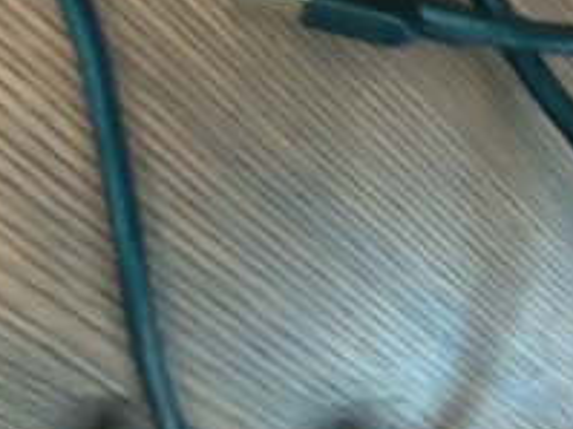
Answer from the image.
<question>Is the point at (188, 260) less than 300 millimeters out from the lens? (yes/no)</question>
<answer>yes</answer>
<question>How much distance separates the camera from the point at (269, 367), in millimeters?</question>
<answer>197 millimeters.</answer>
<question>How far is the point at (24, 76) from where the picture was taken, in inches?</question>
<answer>6.1 inches, roughly.</answer>
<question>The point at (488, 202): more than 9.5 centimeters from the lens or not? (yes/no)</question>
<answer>yes</answer>
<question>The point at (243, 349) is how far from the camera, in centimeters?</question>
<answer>Maybe 19.3 centimeters.</answer>
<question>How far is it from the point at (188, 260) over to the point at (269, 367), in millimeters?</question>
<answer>approx 32 millimeters</answer>
